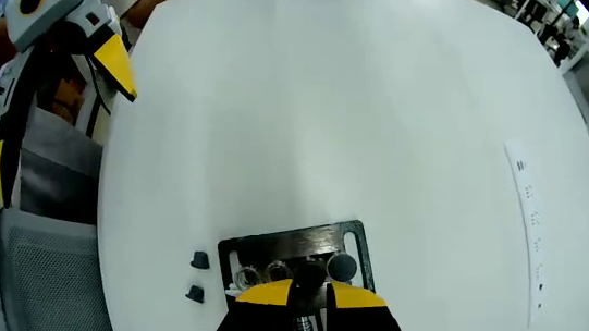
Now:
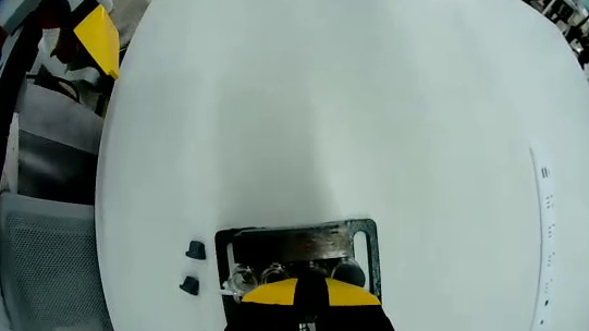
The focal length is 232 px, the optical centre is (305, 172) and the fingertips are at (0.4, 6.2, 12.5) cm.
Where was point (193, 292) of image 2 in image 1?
[198, 300]
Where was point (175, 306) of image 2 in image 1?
[182, 316]
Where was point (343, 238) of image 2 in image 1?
[335, 235]
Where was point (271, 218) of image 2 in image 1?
[265, 225]
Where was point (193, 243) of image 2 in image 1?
[197, 253]
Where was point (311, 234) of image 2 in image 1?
[306, 233]
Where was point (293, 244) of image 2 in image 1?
[289, 243]
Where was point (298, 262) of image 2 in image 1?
[296, 259]
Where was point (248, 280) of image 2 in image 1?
[252, 278]
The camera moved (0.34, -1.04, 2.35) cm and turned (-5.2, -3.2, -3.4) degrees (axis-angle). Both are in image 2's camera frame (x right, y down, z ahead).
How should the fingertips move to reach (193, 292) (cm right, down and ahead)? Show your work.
In image 1: (198, 300)
Lens distortion: large, but it has little effect on this depth
Corrected for the turn = (198, 300) rotated by (5.2, 3.2, 3.4) degrees = (211, 266)
Shift in y = 266 - 292 = -26 px
Pixels from centre = 266 - 172 = 94 px
Depth = (focal length * move down - pixels from centre * move ahead) / shift = (232 * (-1.04) - 94 * 2.35) / (-26) = (-241.28 - 220.9) / (-26) = -462.18 / (-26) = 17.8 cm
Right of the camera: about -10.5 cm
Down from the camera: about 11.2 cm
From the fingertips = (right, down, depth) - fingertips = (-10.5, 11.2, 17.8) - (0.4, 6.2, 12.5) = (-10.9, 5.0, 5.3) cm
Between the fingers? no
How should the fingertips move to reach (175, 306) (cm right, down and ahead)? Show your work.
In image 1: (182, 316)
Lens distortion: large, but it has little effect on this depth
Corrected for the turn = (182, 316) rotated by (5.2, 3.2, 3.4) degrees = (196, 278)
Shift in y = 278 - 306 = -28 px
Pixels from centre = 278 - 172 = 106 px
Depth = (focal length * move down - pixels from centre * move ahead) / shift = (232 * (-1.04) - 106 * 2.35) / (-28) = (-241.28 - 249.1) / (-28) = -490.38 / (-28) = 17.5 cm
Right of the camera: about -12.8 cm
Down from the camera: about 13.3 cm
From the fingertips = (right, down, depth) - fingertips = (-12.8, 13.3, 17.5) - (0.4, 6.2, 12.5) = (-13.2, 7.1, 5.0) cm
Between the fingers? no
